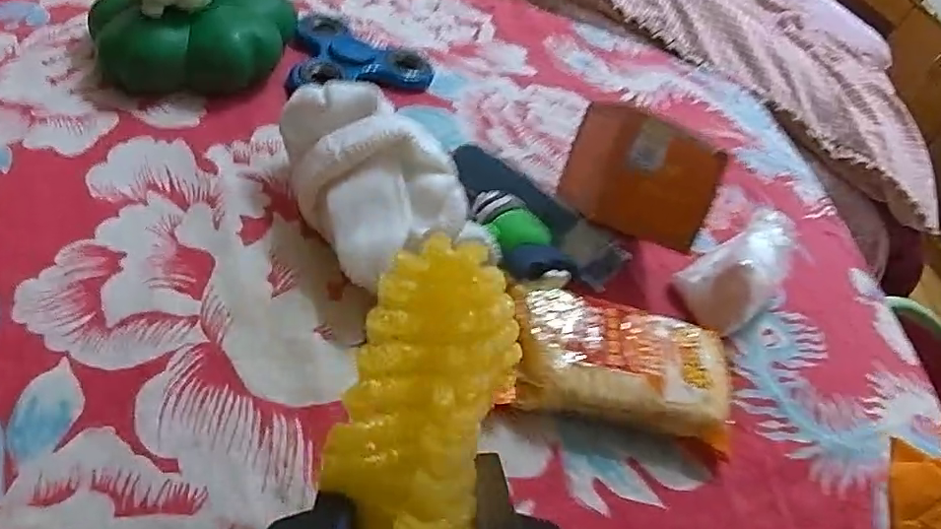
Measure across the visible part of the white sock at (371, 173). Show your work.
Actual size ≈ 4.8 cm
Edge pixels: (298, 208), (438, 142)
Size in pixels = √((438 - 298)² + (208 - 142)²) = 155 px
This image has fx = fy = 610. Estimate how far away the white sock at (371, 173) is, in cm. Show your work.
Depth = focal length · actual size / size in pixels = 610 · 4.8 / 155 = 18.9 cm
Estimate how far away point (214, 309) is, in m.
0.171
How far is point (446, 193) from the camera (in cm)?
17.7
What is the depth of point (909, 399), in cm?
25.5
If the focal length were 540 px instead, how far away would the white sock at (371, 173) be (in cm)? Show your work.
Depth = focal length · actual size / size in pixels = 540 · 4.8 / 155 = 16.7 cm
